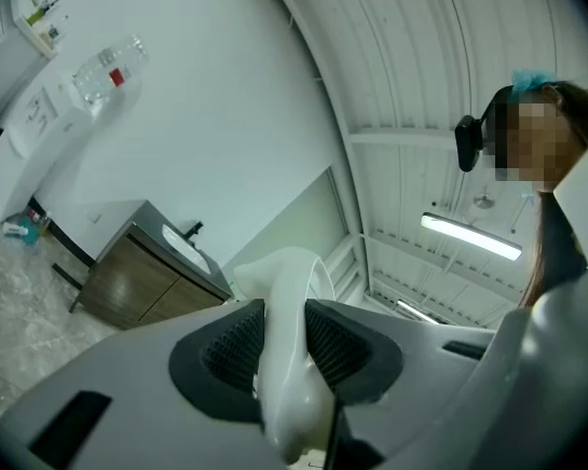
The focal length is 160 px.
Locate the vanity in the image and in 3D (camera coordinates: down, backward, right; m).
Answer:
(140, 265), at (0.165, -0.598, -0.735)

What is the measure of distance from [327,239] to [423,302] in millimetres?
2762

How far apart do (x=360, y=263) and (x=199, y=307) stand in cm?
345.8

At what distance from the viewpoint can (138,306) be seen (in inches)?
25.39

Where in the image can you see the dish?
[284, 302]

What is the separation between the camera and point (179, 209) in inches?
39.25

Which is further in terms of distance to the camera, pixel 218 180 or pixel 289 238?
pixel 289 238

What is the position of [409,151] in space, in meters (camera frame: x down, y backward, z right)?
(-0.839, -1.382, 1.214)

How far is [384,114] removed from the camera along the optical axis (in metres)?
1.26

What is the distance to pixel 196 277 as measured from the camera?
0.82 metres

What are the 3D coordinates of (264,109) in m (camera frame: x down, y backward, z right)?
(-1.018, -1.086, -0.224)

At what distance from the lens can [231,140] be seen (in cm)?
103.8

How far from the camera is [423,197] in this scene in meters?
1.66

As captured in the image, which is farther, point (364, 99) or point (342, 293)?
point (342, 293)

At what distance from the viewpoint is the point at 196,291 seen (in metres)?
0.86

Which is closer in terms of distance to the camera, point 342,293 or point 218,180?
point 218,180

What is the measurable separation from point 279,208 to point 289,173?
0.36 meters

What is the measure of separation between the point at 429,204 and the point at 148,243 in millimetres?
2562

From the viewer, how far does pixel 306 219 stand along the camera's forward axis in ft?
6.99
